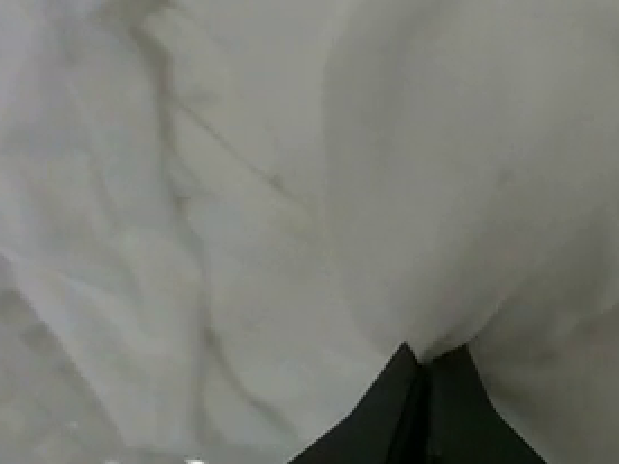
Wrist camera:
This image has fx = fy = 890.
camera depth of the point at [532, 187] (centimetres)	14.2
camera-to-point at [167, 32] distance (centimetres)	18.1
sensor-to-point at [294, 28] distance (centimetres)	16.4
measured depth of the point at [39, 144] (centimetres)	18.4
the point at [104, 247] to the point at [167, 32] dist (centimetres)	4.4
